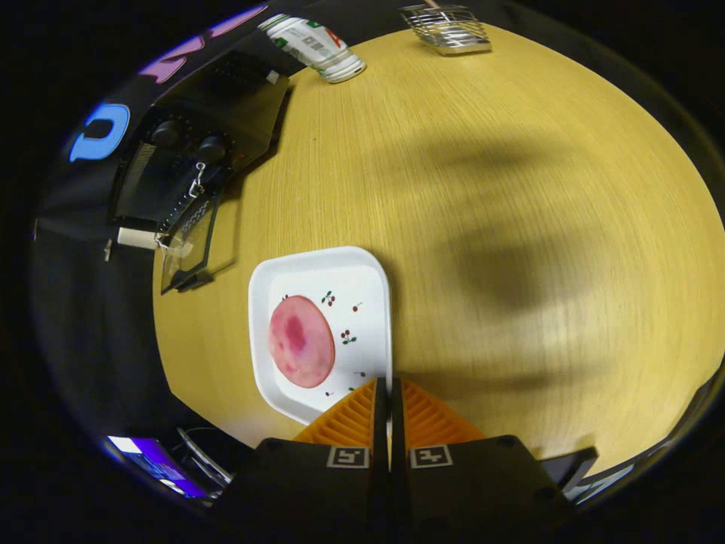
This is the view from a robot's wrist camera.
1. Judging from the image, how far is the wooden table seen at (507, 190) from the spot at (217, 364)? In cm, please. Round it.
42 centimetres.
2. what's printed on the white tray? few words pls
small red cherries with green leaves
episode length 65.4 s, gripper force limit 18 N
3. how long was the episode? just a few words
65.4 s
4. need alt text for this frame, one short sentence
A robot gripper with orange fingers hovers by a white tray holding a pink oval item on a wooden table.
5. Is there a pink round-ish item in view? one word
Yes
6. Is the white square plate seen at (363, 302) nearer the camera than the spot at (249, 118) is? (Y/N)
Y.
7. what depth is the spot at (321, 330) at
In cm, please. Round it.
19 centimetres.
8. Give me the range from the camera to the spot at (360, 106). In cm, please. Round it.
21 centimetres.
